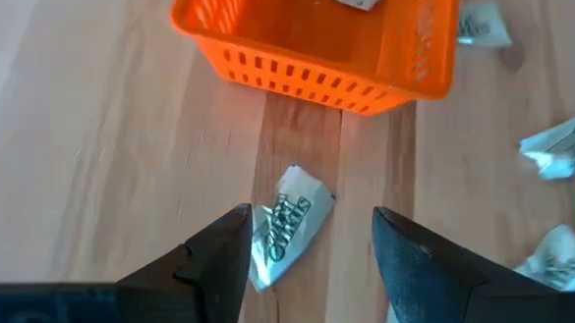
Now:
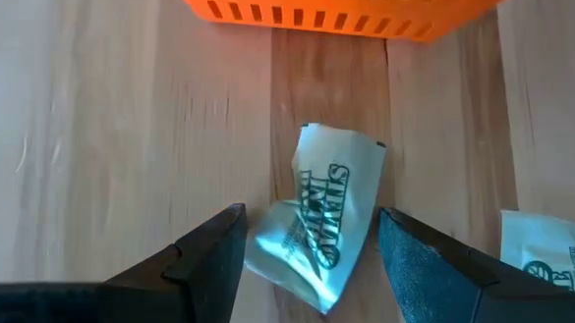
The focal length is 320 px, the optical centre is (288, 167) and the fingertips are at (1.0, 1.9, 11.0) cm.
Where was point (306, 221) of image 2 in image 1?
[272, 225]
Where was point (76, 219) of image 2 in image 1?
[110, 202]
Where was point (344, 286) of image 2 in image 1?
[278, 276]
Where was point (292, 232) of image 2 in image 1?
[260, 229]
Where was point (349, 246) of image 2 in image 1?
[292, 252]
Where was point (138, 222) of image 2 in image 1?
[155, 210]
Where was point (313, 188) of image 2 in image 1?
[284, 206]
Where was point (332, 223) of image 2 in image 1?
[288, 233]
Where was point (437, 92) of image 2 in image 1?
[371, 151]
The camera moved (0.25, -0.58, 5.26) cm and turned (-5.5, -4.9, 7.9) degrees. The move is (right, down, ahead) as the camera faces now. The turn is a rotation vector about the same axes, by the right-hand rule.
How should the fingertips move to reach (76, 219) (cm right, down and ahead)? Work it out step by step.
In image 1: (110, 202)
Lens distortion: small
Corrected for the turn = (110, 202) rotated by (5.5, 4.9, -7.9) degrees = (150, 191)
Disparity in x = 150 - 76 = 74 px
Pixels from centre = 150 - 288 = -138 px
Depth = (focal length × move right - pixels from centre × move ahead) / disparity = (320 × 0.25 - (-138) × 5.26) / 74 = (80 - (-725.88)) / 74 = 805.88 / 74 = 10.9 cm
Right of the camera = (x - centre x) × depth / focal length = (76 - 288) × 10.9 / 320 = -7.2 cm
Down from the camera = (y - centre y) × depth / focal length = (219 - 167) × 10.9 / 320 = 1.8 cm
From the fingertips = (right, down, depth) - fingertips = (-7.2, 1.8, 10.9) - (1.0, 1.9, 11.0) = (-8.2, -0.1, -0.1) cm
Is that point where the fingertips would close? no
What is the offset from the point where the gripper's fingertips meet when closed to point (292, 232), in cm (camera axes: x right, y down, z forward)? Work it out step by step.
In image 1: (260, 229)
Lens distortion: small
Corrected for the turn = (260, 229) rotated by (5.5, 4.9, -7.9) degrees = (294, 199)
Disparity in y = 199 - 232 = -33 px
Pixels from centre = 199 - 167 = 32 px
Depth = (focal length × move down - pixels from centre × move ahead) / disparity = (320 × (-0.58) - 32 × 5.26) / (-33) = (-185.6 - 168.32) / (-33) = -353.92 / (-33) = 10.7 cm
Right of the camera = (x - centre x) × depth / focal length = (292 - 288) × 10.7 / 320 = 0.1 cm
Down from the camera = (y - centre y) × depth / focal length = (232 - 167) × 10.7 / 320 = 2.2 cm
From the fingertips = (right, down, depth) - fingertips = (0.1, 2.2, 10.7) - (1.0, 1.9, 11.0) = (-0.9, 0.3, -0.3) cm
Is that point where the fingertips would close? yes
